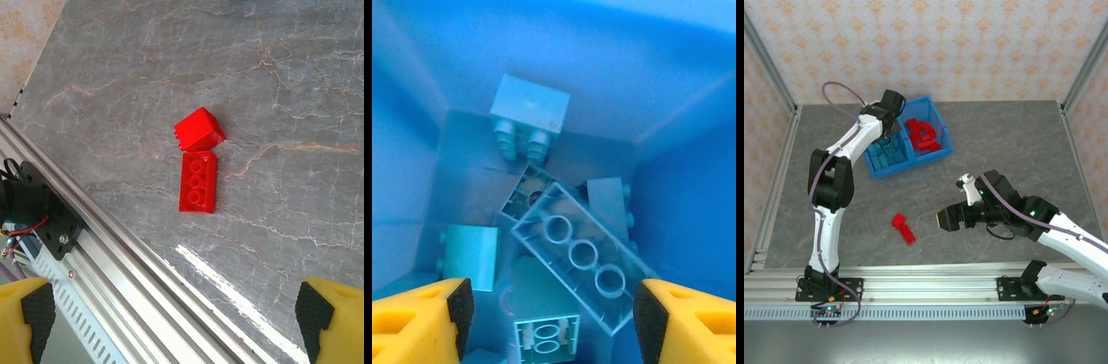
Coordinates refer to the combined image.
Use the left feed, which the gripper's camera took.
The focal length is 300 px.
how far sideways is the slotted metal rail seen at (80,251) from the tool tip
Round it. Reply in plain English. Roughly 13 cm to the left for the slotted metal rail seen at (80,251).
